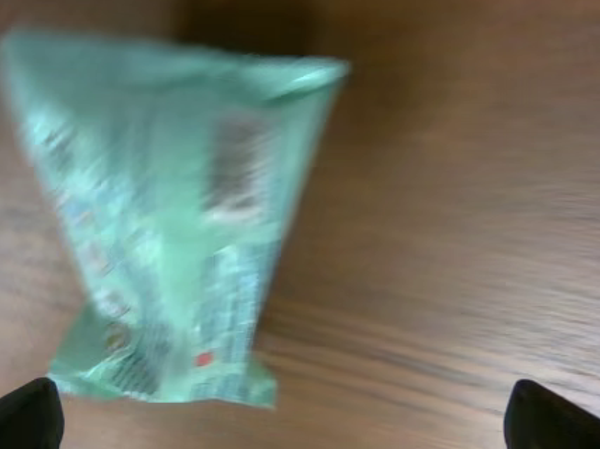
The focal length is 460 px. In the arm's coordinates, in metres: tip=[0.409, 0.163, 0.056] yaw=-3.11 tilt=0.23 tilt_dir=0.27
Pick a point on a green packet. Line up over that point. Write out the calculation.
Green packet: pixel (170, 129)
Going straight down, the gripper lands at: (320, 257)
Gap right in the image ≈ -0.027 m
Gap up in the image ≈ 0.051 m
Image right, in the arm's axes = (cos(yaw), sin(yaw)) = (cos(-3.11), sin(-3.11)) = (-1.000, -0.032)
Image up, in the arm's axes = (-sin(yaw), cos(yaw)) = (0.032, -1.000)
Move = gap right × image right + gap up × image up = -0.027 × (-1.000, -0.032) + 0.051 × (0.032, -1.000) = (0.029, -0.050) m
Goal = tip + move = (0.409, 0.163) + (0.029, -0.050) = (0.438, 0.113) m
Length of the move = √(0.029² + (-0.050)²) = 0.058 m
Lined up before the move (within 0.02 m)? 0.058 ≥ 0.02, so no
